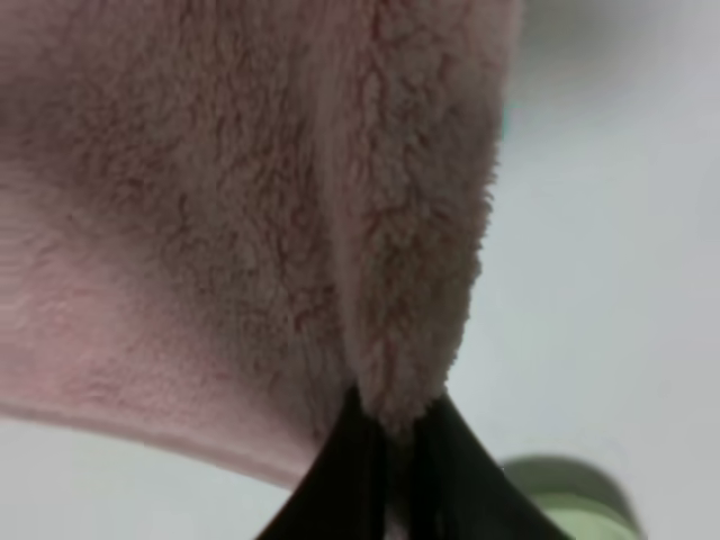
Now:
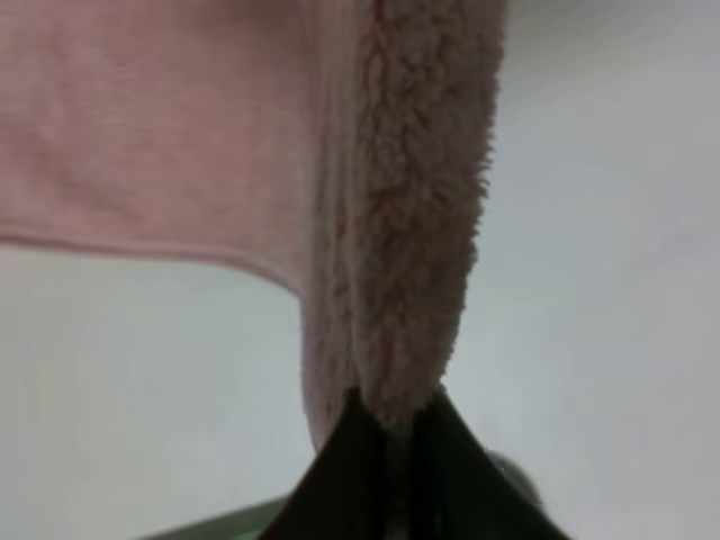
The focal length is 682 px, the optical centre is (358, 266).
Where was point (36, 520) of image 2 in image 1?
out of view
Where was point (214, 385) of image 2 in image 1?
[166, 471]
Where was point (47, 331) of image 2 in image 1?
out of view
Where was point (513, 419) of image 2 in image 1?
[599, 436]
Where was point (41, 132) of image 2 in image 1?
out of view
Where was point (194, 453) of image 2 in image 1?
out of view
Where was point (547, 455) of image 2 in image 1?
[646, 472]
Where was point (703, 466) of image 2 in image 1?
out of view
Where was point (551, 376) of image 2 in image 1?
[647, 371]
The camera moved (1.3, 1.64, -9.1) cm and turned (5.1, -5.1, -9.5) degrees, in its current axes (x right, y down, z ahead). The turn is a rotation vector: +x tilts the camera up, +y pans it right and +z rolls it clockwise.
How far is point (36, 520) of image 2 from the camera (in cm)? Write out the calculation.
Same point in image 1: out of view, so can't triangulate
Depth by eye ≈ 30.1 cm
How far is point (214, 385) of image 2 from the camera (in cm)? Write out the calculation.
Same point in image 1: (166, 471)
Lens distortion: small
Without the rotation = (166, 471) rotated by (-5.1, 5.1, 9.5) degrees = (189, 503)
Shift in y = 503 - 385 = 118 px
Pixels from centre = 503 - 266 = 237 px
Depth = (focal length · move down - pixels from centre · move ahead) / shift = (682 · 1.64 - 237 · (-9.1)) / 118 = (1118.48 - (-2156.7)) / 118 = 3275.18 / 118 = 27.8 cm
